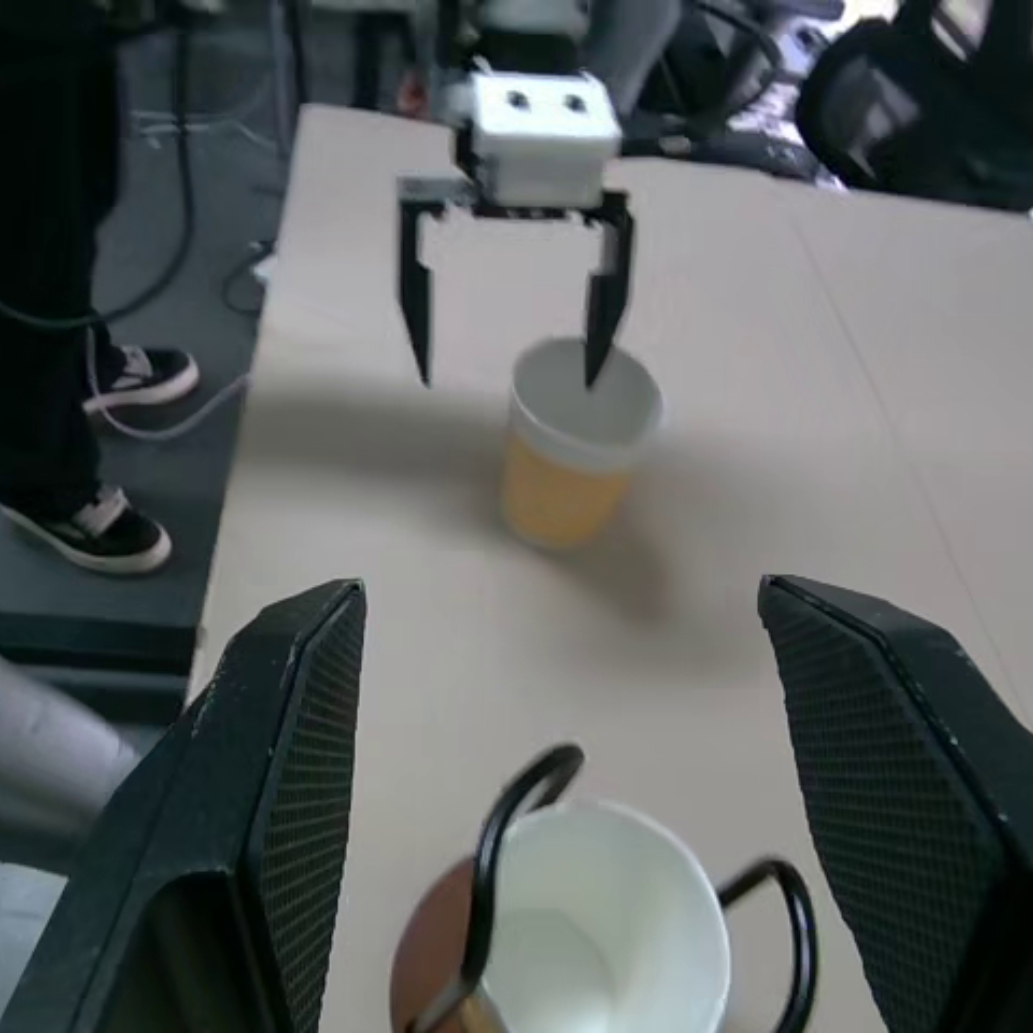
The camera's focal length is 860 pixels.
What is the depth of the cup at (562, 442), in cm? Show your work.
True size ≈ 5.9 cm
Edges: (509, 437), (641, 450)
Apparent size = √((641 - 509)² + (450 - 437)²) = 133 px
Distance from the camera = focal length × true size / apparent size = 860 × 5.9 / 133 = 38.2 cm
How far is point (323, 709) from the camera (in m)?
0.079
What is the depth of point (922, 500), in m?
0.500
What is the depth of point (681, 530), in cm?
44.8
